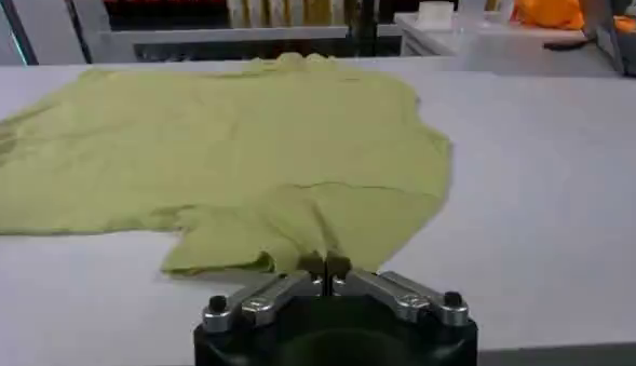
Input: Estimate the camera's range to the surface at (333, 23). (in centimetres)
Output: ~133.4cm.
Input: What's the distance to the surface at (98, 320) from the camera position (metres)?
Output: ~0.204m.
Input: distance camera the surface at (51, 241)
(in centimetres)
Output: ~25.3cm.
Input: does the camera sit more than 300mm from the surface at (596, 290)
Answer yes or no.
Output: No.
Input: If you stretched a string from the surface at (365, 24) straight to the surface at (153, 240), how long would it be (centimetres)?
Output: ~120.6cm.
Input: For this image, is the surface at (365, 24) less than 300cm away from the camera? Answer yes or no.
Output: Yes.
